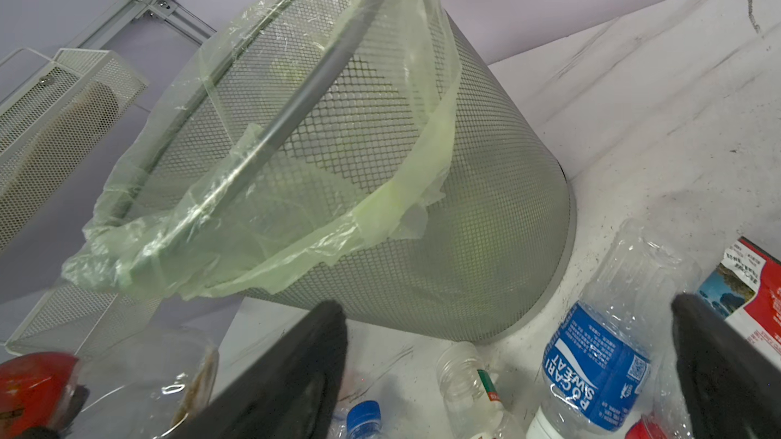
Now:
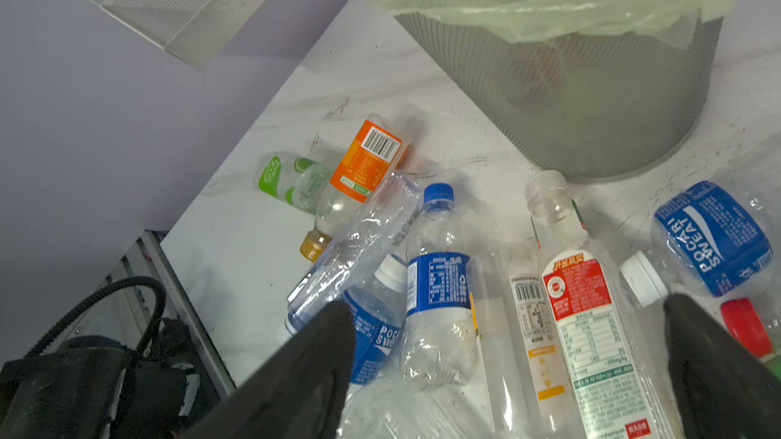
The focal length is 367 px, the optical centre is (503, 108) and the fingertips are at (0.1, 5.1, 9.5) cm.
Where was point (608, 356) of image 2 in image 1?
out of view
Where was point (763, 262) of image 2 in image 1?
[635, 372]
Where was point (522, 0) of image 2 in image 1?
[255, 266]
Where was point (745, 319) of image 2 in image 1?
[648, 436]
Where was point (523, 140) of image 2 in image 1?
[421, 328]
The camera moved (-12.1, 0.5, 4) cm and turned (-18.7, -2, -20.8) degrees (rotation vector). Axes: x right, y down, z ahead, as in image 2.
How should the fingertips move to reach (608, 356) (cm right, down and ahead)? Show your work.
Match in image 1: out of view, so can't triangulate
Depth ~ 22.5 cm
Right of the camera ~ 6.4 cm
Down from the camera ~ 14.2 cm
Offset = (right, down, depth) - fingertips = (6.4, 14.2, 22.5) - (0.1, 5.1, 9.5) = (6.3, 9.1, 13.0) cm
Is that point where the fingertips would close? no
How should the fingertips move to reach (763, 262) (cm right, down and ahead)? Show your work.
Match in image 1: (635, 372)
Lens distortion: small
Without the rotation = (635, 372) rotated by (18.7, 2, 20.8) degrees = (559, 249)
Parallax in x = 559 - 763 = -204 px
Pixels from centre = 559 - 503 = 56 px
Depth = (focal length * move right - pixels from centre * move ahead) / parallax = (367 * (-12.1) - 56 * 4) / (-204) = (-4440.7 - 224) / (-204) = -4664.7 / (-204) = 22.9 cm
Right of the camera ~ 16.3 cm
Down from the camera ~ 9.0 cm
Offset = (right, down, depth) - fingertips = (16.3, 9.0, 22.9) - (0.1, 5.1, 9.5) = (16.2, 3.9, 13.4) cm
Is that point where the fingertips would close? no
